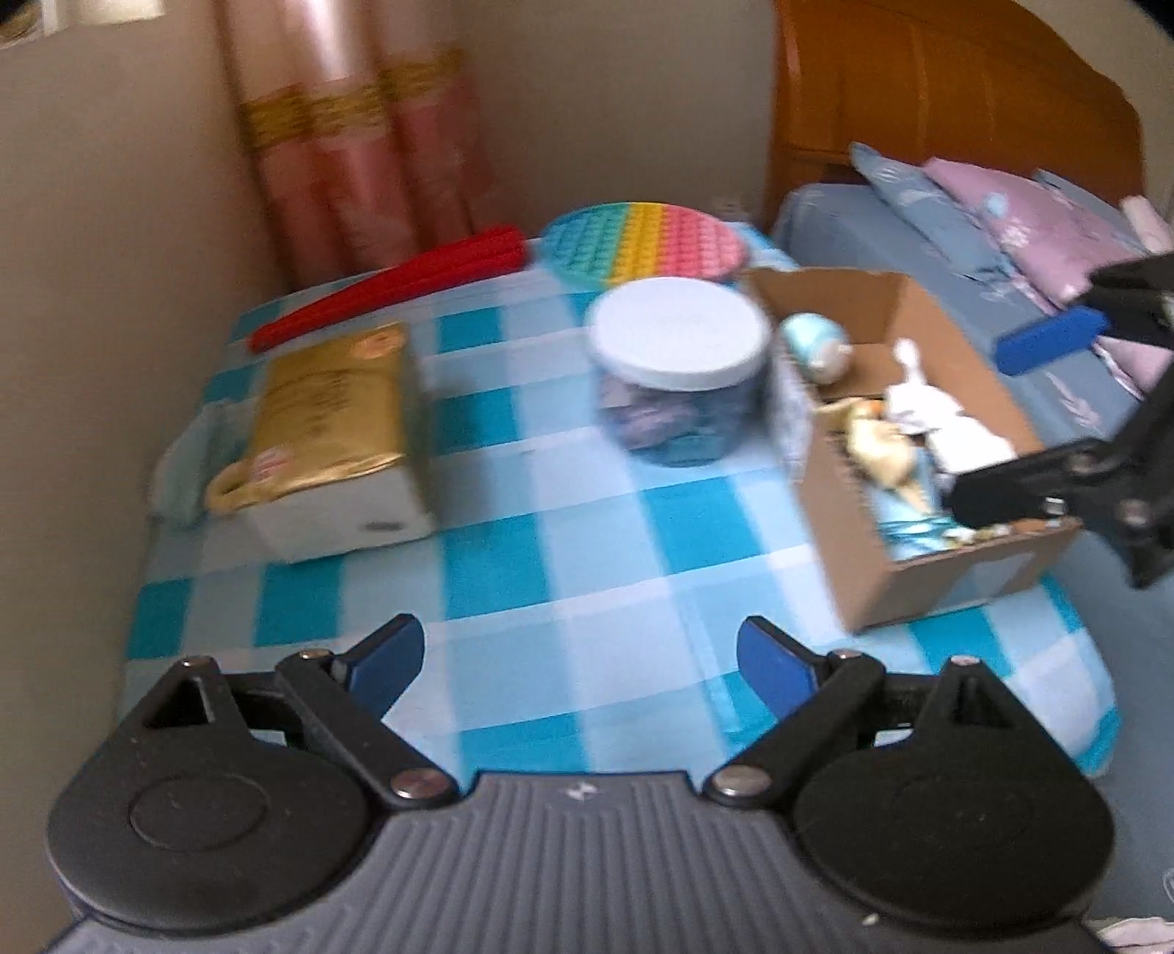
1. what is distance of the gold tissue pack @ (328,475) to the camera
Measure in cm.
24.6 cm
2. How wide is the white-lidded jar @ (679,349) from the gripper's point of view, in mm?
86 mm
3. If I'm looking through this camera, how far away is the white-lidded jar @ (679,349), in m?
0.276 m
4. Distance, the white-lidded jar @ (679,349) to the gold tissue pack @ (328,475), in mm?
189 mm
